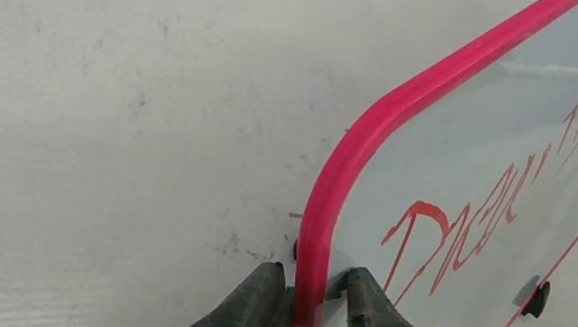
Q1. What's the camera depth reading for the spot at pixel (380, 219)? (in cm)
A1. Roughly 14.4 cm.

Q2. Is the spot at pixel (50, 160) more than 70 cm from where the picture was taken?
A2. No

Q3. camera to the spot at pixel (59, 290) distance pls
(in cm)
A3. Estimated at 32.3 cm.

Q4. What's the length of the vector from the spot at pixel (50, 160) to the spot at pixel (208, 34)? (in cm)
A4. Approximately 14.4 cm.

